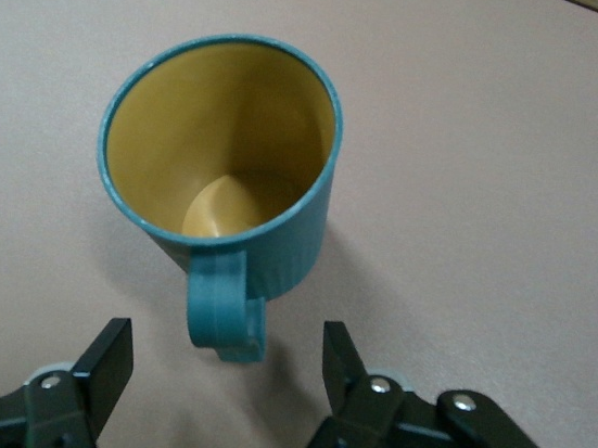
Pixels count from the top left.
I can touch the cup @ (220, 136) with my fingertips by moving 1 centimetre left, 9 centimetres up and 5 centimetres forward.
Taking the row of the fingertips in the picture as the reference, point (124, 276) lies above it.
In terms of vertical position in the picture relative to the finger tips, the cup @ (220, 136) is further up.
